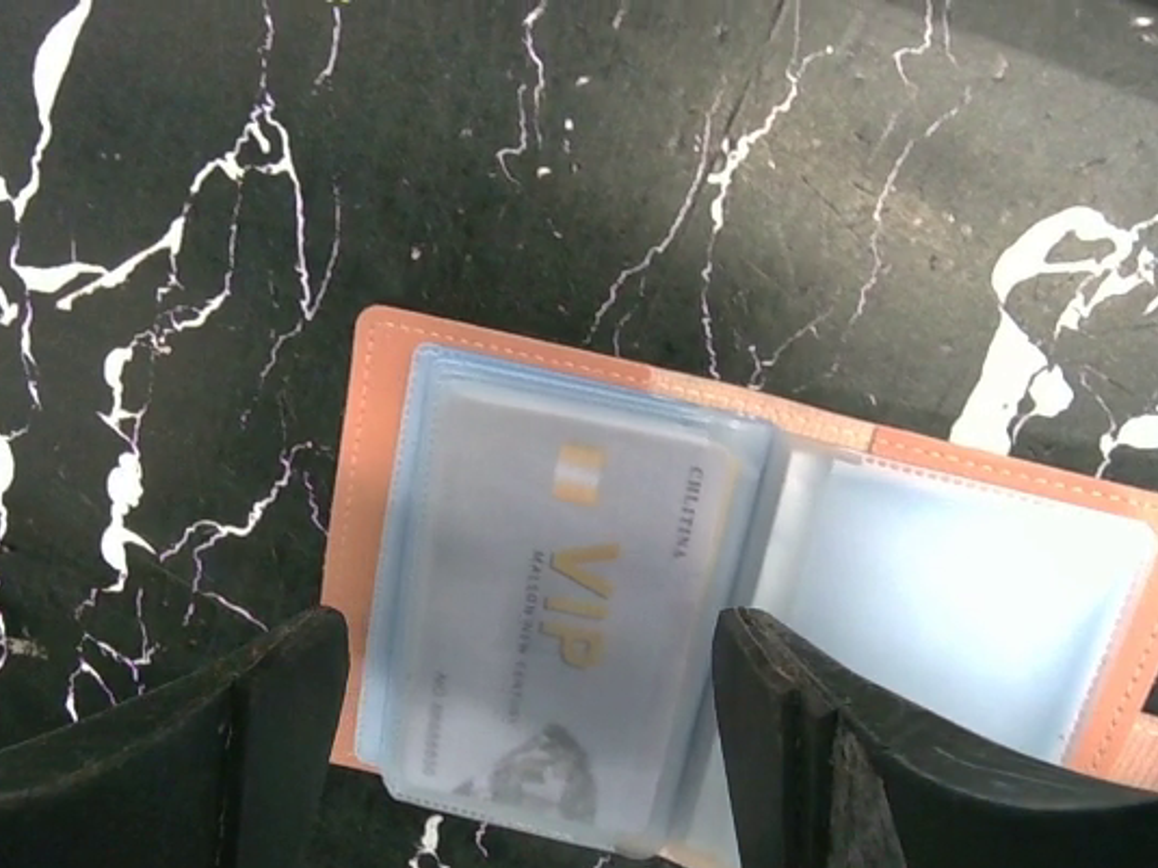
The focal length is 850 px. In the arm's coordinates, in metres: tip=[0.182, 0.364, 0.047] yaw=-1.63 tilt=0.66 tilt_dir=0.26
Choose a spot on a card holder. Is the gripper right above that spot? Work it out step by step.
Card holder: at (553, 509)
Where the gripper would land: (553, 589)
Offset right in the image ≈ -0.001 m
Offset up in the image ≈ 0.016 m
Image right, in the arm's axes = (cos(yaw), sin(yaw)) = (cos(-1.63), sin(-1.63)) = (-0.059, -0.998)
Image up, in the arm's axes = (-sin(yaw), cos(yaw)) = (0.998, -0.059)
Move = offset right * image right + offset up * image up = -0.001 * (-0.059, -0.998) + 0.016 * (0.998, -0.059) = (0.016, 0.000) m
Goal = tip + move = (0.182, 0.364) + (0.016, 0.000) = (0.198, 0.364) m
Distance to move = sqrt(0.016^2 + 0.000^2) = 0.016 m
Lined up (within 0.02 m)? 0.016 < 0.02, so yes
